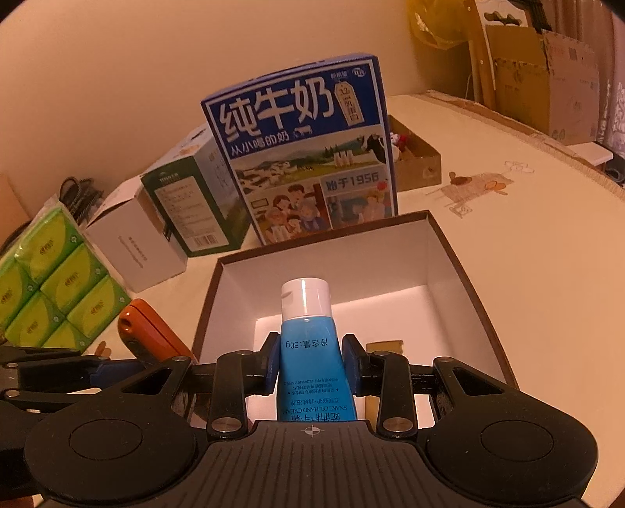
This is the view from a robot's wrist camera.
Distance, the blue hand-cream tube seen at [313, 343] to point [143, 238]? Looks like 47.0 centimeters.
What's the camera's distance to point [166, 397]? That's 6.4 centimeters.
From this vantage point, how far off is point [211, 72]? The depth is 87.3 centimeters.
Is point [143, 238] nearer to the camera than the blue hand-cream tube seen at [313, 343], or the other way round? Pretty sure it's the blue hand-cream tube seen at [313, 343].
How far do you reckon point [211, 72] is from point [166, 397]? They're about 117.8 centimeters apart.
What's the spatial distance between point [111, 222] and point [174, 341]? Roughly 42.1 centimeters in a straight line.
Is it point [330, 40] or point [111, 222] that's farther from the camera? I think point [330, 40].
